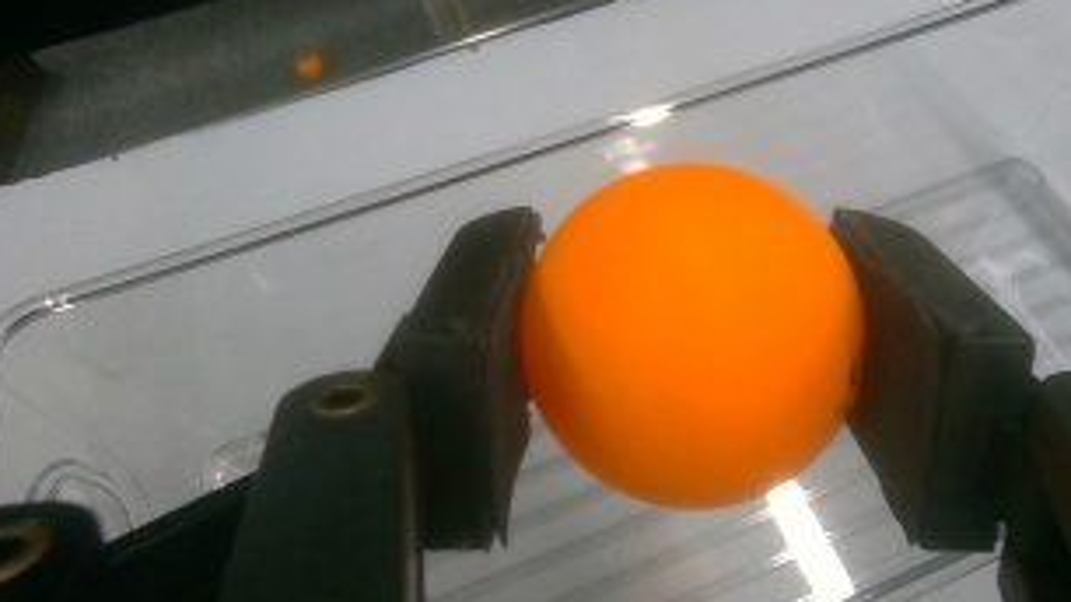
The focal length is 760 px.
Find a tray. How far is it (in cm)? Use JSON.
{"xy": [1065, 120], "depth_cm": 21.1}
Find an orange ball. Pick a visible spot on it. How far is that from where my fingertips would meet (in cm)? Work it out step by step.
Where the fingertips would meet: pixel (674, 261), depth ≈ 11.2 cm
Orange ball: pixel (691, 334), depth ≈ 7.7 cm
Ahead = object depth - fingertip depth = 7.7 - 11.2 = -3.5 cm
Right of the fingertips ≈ -0.1 cm
Down from the fingertips ≈ 0.5 cm
Distance = √(ahead² + right² + down²) = √((-3.5)² + (-0.1)² + 0.5²) = 3.5 cm
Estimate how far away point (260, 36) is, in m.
1.27
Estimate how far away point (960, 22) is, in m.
0.17
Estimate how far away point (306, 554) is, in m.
0.05
